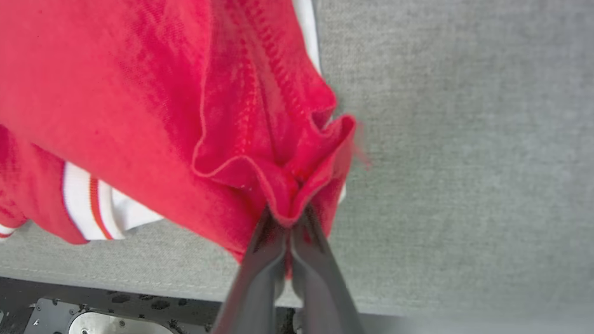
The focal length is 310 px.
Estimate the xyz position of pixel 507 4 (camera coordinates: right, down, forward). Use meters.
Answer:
(0.066, -0.051, 0.101)

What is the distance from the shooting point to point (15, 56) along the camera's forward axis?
112 mm

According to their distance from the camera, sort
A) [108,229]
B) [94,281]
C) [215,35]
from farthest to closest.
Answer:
[94,281] → [108,229] → [215,35]

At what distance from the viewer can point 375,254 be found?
12.2cm

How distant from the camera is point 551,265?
113mm

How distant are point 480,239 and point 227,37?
0.113m

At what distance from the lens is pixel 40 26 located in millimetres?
110

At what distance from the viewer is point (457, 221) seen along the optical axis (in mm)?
115

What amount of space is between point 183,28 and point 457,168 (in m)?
0.106

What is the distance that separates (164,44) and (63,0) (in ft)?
0.131

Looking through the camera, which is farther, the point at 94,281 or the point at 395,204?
the point at 94,281

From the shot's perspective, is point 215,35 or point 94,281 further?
point 94,281

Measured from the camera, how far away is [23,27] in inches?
4.35

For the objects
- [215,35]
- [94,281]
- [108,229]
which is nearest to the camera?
[215,35]

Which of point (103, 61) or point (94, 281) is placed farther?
point (94, 281)

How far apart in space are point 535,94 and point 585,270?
0.068 m

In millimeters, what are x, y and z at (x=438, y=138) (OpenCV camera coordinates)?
(49, -10, 110)

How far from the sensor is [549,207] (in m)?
0.109

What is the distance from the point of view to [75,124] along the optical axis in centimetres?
11.2

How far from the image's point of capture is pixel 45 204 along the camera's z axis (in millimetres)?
125

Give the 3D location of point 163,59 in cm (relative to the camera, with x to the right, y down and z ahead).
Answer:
(-4.6, -3.7, 10.7)

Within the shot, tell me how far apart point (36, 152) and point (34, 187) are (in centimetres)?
1.6

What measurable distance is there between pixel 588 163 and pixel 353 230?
81mm
